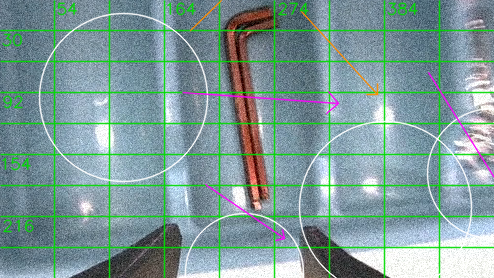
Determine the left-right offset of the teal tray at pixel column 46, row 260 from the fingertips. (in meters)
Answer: Looks like 0.137 m to the left.
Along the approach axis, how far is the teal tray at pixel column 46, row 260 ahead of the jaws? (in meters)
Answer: Estimated 0.044 m.
